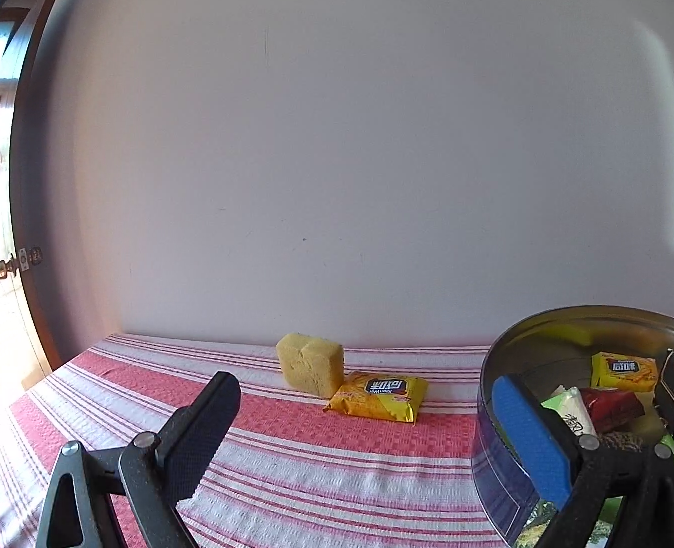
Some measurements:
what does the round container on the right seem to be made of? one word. metal
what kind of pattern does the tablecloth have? it has red and white stripes running across it.
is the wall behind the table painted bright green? no, it's a plain pale grey or white.
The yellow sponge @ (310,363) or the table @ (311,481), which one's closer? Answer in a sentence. The table sits closer.
